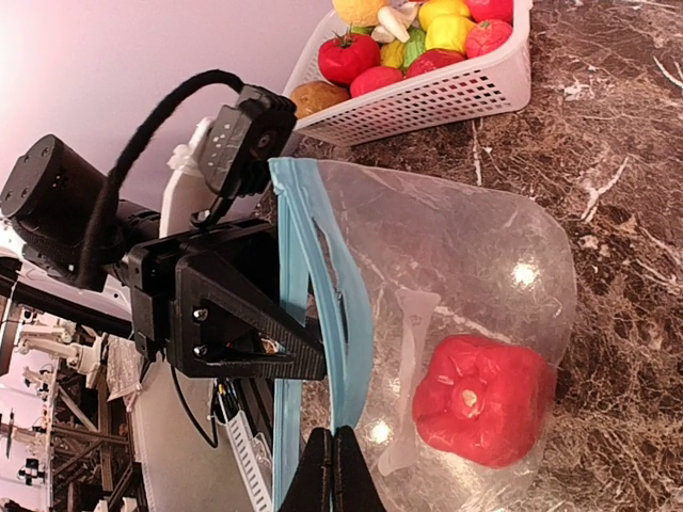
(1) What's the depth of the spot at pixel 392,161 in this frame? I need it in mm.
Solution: 428 mm
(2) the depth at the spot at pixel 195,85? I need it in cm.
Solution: 14.4 cm
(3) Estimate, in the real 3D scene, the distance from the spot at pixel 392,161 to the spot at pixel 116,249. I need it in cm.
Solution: 32.5 cm
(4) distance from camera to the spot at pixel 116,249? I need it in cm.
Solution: 20.4 cm
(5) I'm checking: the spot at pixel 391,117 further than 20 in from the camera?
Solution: no
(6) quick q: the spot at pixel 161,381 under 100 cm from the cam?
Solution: yes
